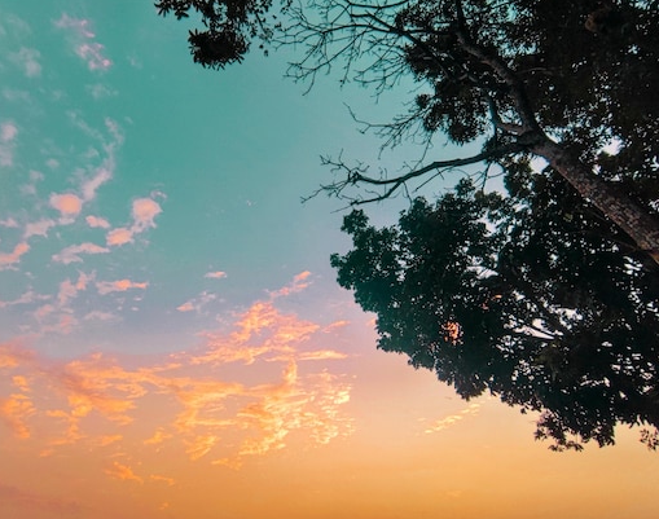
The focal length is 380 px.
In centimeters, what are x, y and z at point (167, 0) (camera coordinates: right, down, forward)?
(-355, -566, 837)

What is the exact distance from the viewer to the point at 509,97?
12781 millimetres

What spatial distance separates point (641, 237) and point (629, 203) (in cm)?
78

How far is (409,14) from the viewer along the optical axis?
38.7ft

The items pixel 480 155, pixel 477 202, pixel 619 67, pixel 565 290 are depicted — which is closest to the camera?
pixel 480 155

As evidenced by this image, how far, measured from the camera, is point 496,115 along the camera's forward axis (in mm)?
9961

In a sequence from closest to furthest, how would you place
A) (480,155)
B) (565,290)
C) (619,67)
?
(480,155)
(619,67)
(565,290)

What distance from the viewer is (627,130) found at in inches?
481

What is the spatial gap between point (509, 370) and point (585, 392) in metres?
2.70

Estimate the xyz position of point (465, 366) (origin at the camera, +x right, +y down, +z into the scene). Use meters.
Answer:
(5.91, 4.74, 16.59)

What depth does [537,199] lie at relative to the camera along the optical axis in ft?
48.9

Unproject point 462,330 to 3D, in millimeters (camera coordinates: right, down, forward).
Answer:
(5687, 3107, 16373)

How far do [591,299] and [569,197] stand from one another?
12.3ft

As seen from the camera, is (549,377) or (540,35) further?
(549,377)

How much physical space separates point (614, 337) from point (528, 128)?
9936 millimetres

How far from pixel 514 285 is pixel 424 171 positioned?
10.1 meters

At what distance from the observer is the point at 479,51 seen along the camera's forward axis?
10485mm

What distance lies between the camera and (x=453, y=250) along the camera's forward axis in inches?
654

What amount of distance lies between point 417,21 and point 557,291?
10671 mm

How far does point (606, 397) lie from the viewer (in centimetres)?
1524

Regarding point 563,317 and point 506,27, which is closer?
point 506,27

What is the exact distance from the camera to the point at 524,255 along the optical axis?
15707mm

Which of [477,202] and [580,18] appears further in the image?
[477,202]
